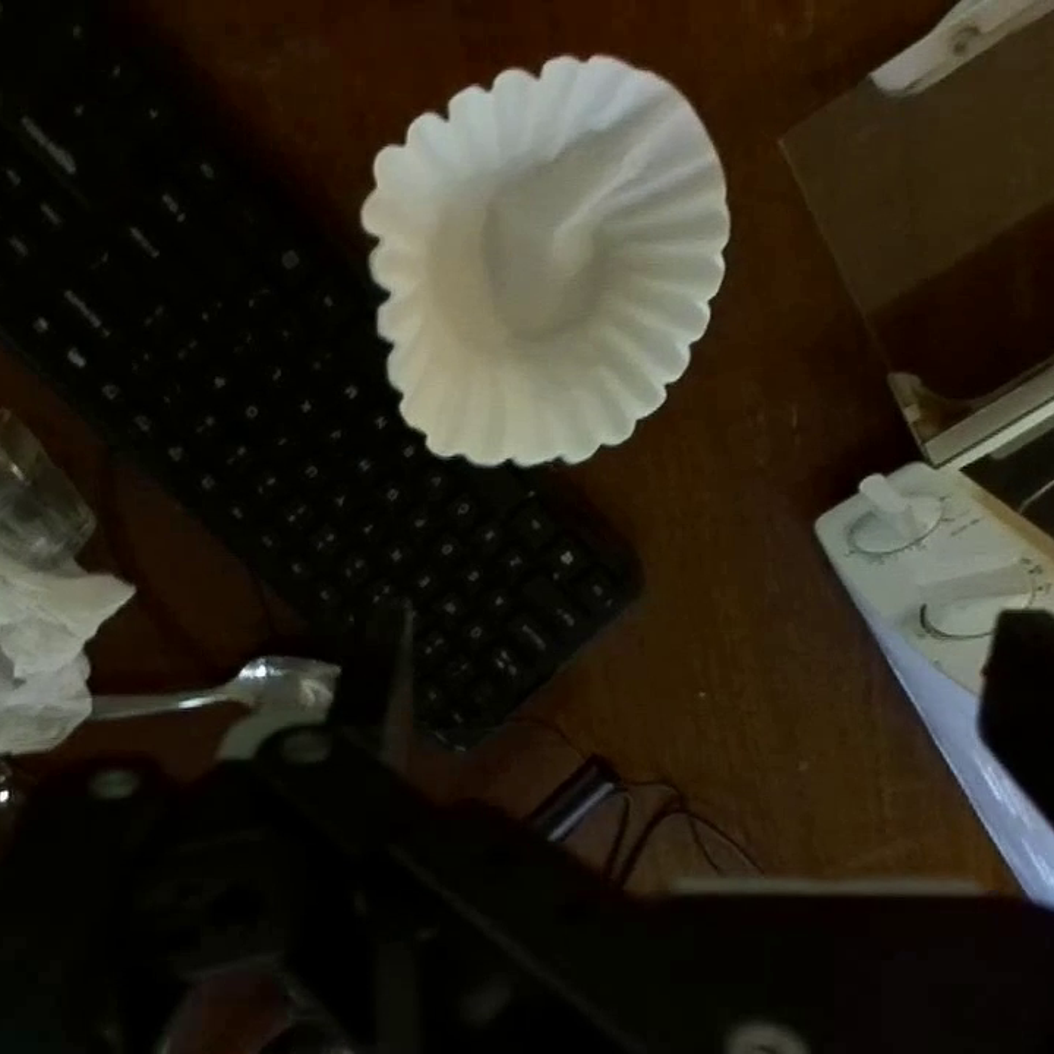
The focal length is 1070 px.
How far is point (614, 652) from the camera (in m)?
0.560
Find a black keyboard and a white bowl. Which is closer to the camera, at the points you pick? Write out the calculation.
Black keyboard: at (10, 136), depth ~ 43.0 cm
White bowl: at (545, 214), depth ~ 47.3 cm
Comparison: 43.0 < 47.3
Closer: black keyboard
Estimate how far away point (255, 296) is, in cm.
46.5
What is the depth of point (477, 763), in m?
0.581
